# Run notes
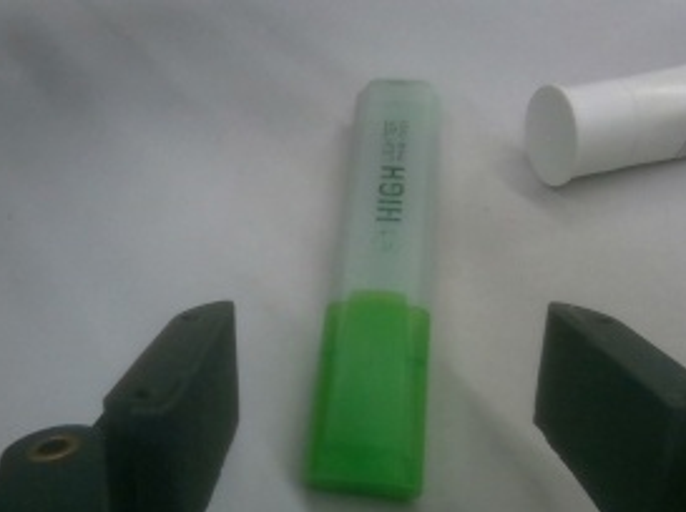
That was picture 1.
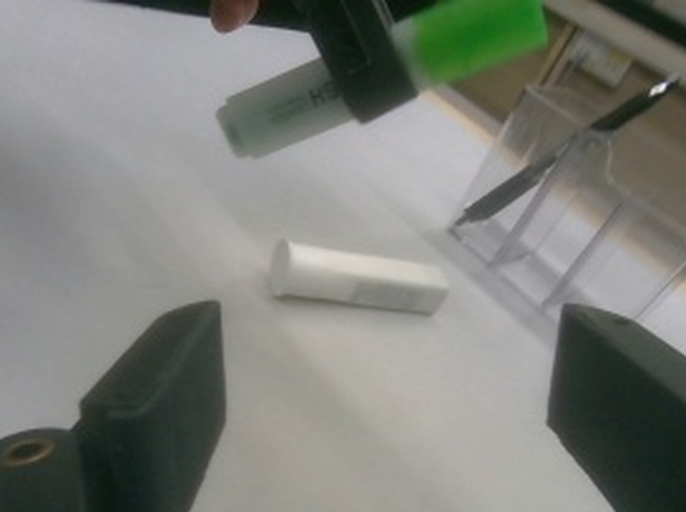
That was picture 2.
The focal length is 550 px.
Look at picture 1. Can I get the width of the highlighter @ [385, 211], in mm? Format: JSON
{"result_mm": 21}
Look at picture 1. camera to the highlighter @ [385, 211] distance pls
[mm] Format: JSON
{"result_mm": 135}
